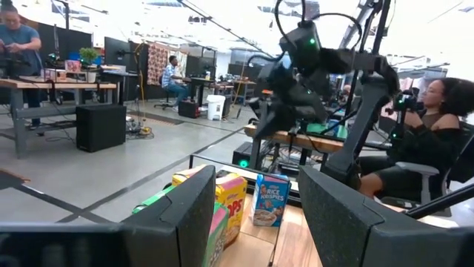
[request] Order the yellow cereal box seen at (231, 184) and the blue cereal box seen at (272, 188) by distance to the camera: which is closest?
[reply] The yellow cereal box is in front.
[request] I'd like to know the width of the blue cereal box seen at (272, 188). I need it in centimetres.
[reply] The blue cereal box seen at (272, 188): about 8 cm.
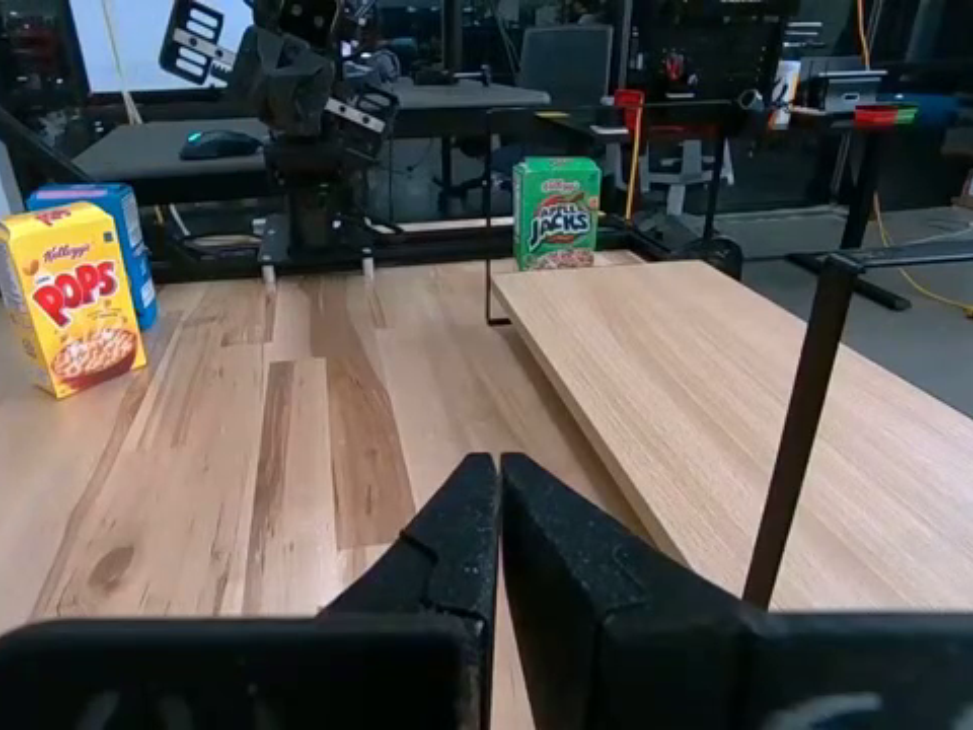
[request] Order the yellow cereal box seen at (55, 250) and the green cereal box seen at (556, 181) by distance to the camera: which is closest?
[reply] The yellow cereal box is in front.
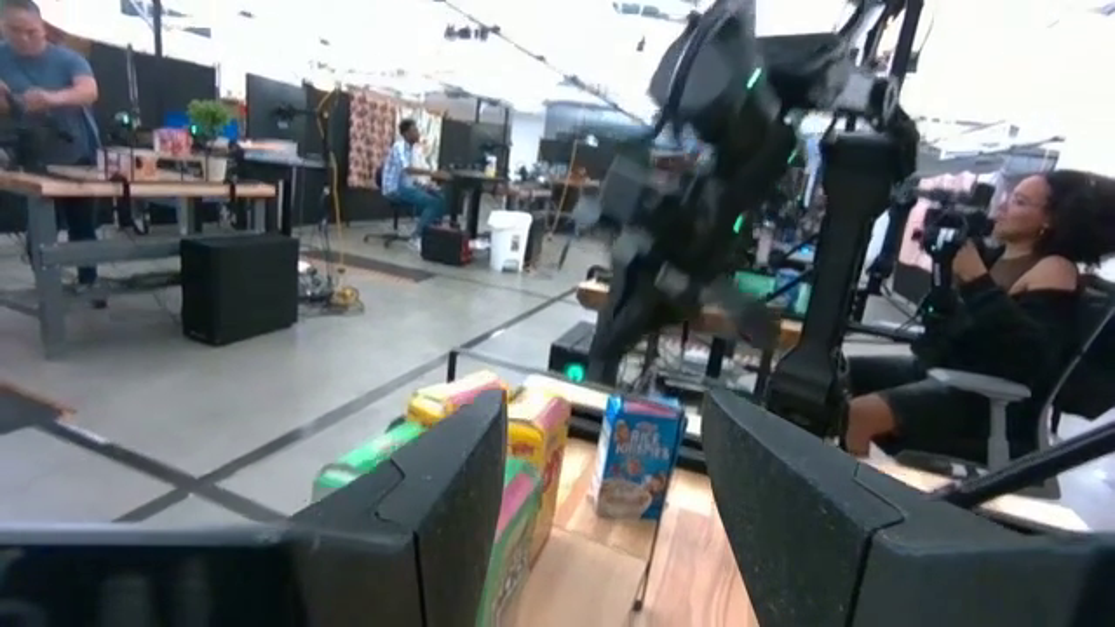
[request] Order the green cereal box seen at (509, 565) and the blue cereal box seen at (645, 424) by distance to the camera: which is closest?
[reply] The green cereal box is in front.
